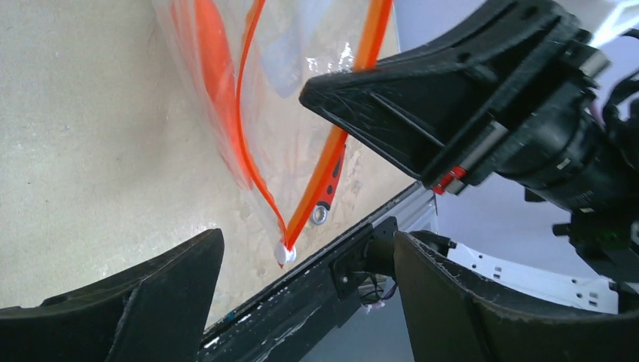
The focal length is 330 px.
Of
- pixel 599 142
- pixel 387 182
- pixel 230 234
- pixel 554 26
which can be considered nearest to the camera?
pixel 554 26

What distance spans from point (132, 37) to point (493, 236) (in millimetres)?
748

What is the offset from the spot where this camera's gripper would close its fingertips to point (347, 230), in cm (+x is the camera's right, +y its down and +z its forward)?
(4.8, 5.6, 40.0)

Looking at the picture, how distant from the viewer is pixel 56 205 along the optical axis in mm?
263

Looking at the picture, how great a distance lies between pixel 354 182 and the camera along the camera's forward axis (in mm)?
562

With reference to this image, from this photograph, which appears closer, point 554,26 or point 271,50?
point 554,26

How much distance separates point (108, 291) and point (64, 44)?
0.931 feet

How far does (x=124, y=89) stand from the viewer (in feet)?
0.977

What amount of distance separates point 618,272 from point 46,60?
17.93 inches

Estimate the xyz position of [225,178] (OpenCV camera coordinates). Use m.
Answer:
(-0.114, -0.005, 0.377)

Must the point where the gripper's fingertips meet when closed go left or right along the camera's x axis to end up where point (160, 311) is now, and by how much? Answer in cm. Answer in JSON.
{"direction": "left", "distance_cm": 3.8}

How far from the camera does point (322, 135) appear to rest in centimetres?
50.1

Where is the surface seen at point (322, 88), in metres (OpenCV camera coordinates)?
(-0.001, -0.049, 0.169)

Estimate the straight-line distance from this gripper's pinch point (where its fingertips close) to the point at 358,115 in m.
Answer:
0.072

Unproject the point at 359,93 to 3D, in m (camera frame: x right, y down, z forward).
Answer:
(0.019, -0.046, 0.170)

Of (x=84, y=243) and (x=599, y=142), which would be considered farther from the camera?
(x=84, y=243)

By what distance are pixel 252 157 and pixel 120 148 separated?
0.148 metres

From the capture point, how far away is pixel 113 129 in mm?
291

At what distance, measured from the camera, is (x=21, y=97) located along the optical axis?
0.246 meters

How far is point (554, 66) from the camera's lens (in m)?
0.150

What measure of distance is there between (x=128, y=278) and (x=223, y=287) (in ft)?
1.029

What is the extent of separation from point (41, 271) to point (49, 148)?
0.098 meters

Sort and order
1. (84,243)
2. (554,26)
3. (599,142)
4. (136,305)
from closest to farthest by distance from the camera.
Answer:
(136,305) → (554,26) → (599,142) → (84,243)

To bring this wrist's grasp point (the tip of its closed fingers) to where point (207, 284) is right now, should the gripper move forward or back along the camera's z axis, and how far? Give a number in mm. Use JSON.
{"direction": "back", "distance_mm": 22}

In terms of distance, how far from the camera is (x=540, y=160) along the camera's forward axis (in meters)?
0.183

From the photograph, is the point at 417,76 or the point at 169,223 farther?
the point at 169,223

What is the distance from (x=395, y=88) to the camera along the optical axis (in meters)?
0.168
